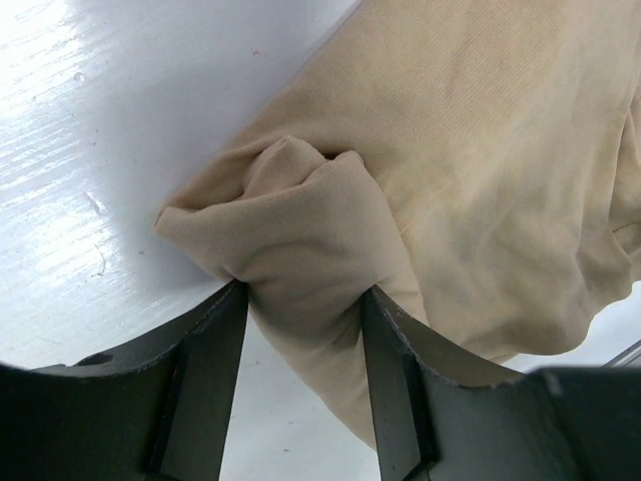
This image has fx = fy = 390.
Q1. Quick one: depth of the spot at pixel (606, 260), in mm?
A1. About 233 mm.

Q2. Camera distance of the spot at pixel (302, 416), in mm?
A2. About 218 mm.

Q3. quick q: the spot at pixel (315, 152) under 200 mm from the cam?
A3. Yes.

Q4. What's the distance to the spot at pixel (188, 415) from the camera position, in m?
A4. About 0.085 m.

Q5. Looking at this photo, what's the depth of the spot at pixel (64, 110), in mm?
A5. About 110 mm.

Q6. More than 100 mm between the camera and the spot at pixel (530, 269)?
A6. Yes.

